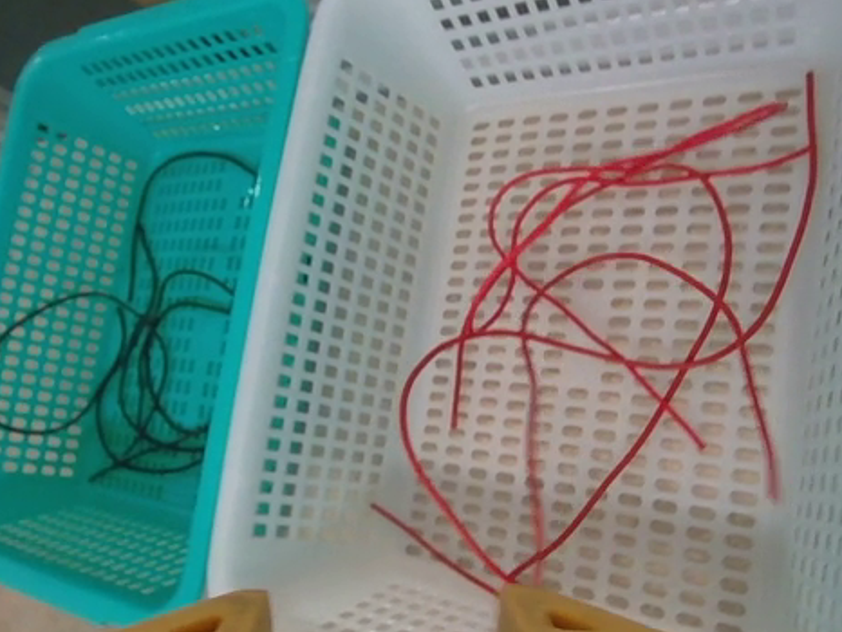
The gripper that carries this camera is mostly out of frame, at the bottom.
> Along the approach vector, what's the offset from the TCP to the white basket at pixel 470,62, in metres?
That'd be 0.361 metres.
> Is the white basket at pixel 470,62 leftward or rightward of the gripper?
Right, that's it.
